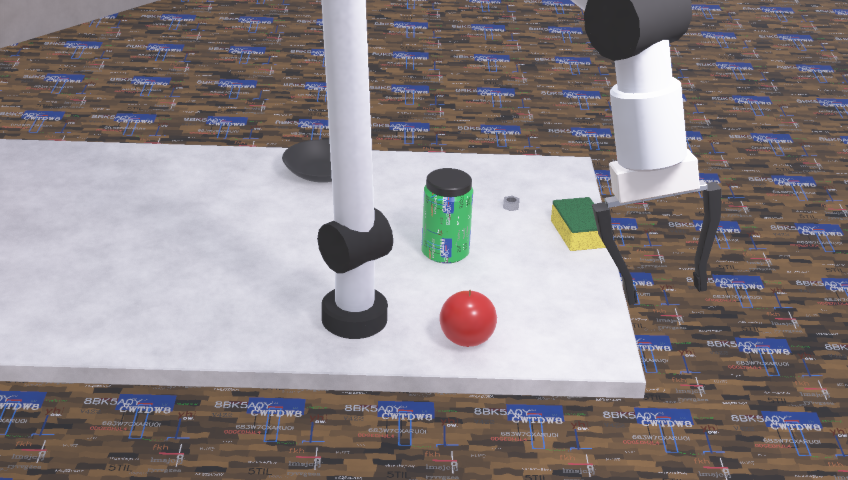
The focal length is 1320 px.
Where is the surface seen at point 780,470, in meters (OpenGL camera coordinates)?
(0.771, -0.498, -2.855)

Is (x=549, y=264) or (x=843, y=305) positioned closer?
(x=549, y=264)

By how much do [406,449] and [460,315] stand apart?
45.01 inches

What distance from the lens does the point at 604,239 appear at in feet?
4.417

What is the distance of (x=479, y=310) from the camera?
178.9cm

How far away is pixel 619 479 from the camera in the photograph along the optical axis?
9.223 ft

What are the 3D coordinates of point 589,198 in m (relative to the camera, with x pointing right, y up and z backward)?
(0.267, 0.067, -2.128)

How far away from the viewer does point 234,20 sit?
497.9 cm

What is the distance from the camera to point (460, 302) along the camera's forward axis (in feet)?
5.891

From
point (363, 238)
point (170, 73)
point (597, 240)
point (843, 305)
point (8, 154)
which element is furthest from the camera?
point (170, 73)

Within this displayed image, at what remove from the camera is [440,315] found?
5.957ft

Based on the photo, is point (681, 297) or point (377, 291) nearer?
point (377, 291)

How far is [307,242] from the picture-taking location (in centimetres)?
205.4

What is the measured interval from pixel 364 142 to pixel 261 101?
2715mm

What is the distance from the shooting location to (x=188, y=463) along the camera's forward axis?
2.805 meters

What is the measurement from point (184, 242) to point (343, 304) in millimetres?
345

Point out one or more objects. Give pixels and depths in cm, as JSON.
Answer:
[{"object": "sponge", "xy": [576, 223], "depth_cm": 205.6}]

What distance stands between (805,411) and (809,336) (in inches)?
12.48
